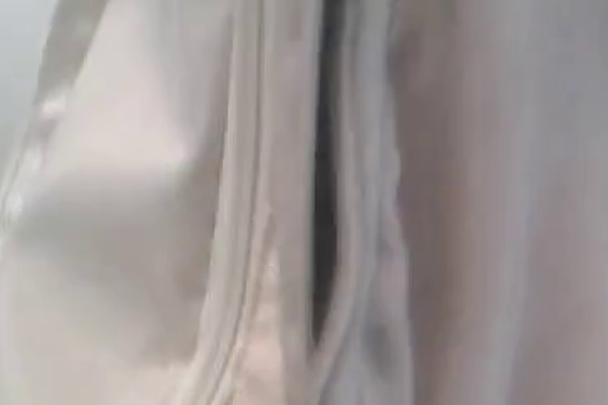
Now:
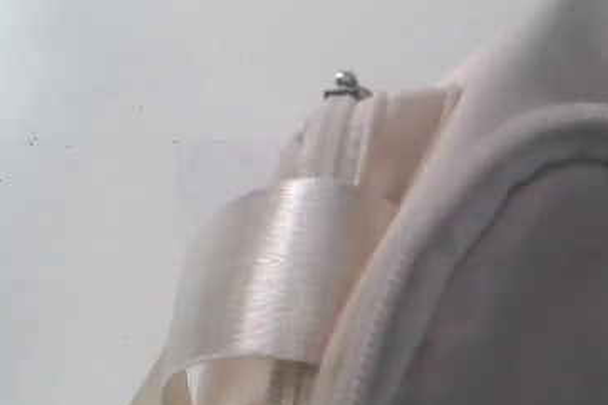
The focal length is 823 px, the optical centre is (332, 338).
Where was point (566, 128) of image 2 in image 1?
out of view
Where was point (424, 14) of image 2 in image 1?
out of view
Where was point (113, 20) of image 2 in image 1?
out of view
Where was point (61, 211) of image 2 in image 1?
out of view
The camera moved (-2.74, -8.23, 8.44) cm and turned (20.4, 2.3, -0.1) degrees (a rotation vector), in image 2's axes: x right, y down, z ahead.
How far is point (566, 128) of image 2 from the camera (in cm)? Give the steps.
Match in image 1: out of view, so can't triangulate
Depth by eye ≈ 14.3 cm
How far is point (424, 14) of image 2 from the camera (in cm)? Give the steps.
Match in image 1: out of view, so can't triangulate
Depth by eye ≈ 32.7 cm
